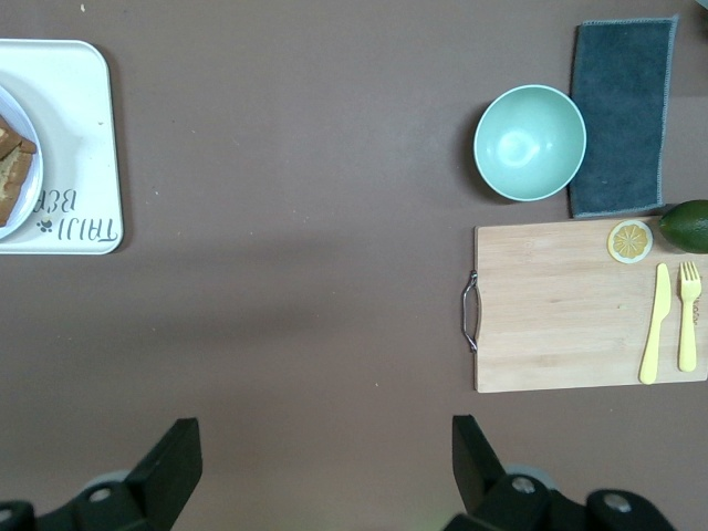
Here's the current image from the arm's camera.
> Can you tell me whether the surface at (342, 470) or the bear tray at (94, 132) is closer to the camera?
The bear tray at (94, 132)
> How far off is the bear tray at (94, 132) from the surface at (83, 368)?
330 mm
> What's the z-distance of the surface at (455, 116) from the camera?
544 mm
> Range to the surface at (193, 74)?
534 mm
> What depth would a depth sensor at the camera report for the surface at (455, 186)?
560 mm
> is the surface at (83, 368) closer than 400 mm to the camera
No
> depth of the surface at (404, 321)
593 mm
